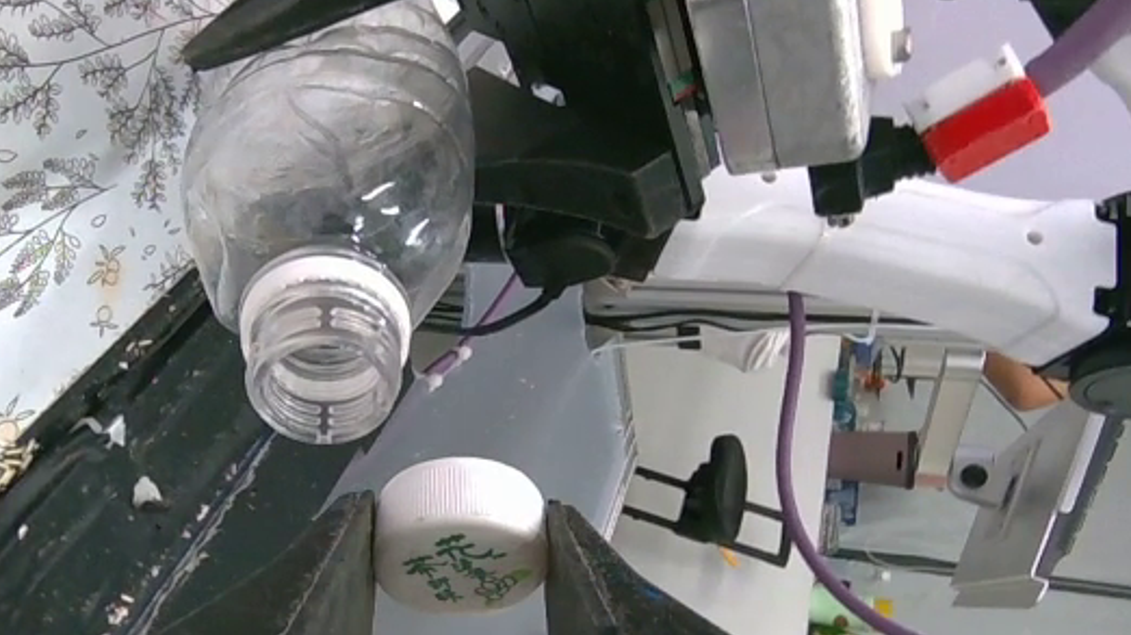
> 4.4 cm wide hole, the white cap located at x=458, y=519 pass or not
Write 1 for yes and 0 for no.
1
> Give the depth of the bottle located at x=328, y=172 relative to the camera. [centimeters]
approx. 16.2 cm
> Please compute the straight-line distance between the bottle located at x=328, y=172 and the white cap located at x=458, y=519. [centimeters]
approx. 7.5 cm
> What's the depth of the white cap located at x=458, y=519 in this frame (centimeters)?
approx. 12.9 cm
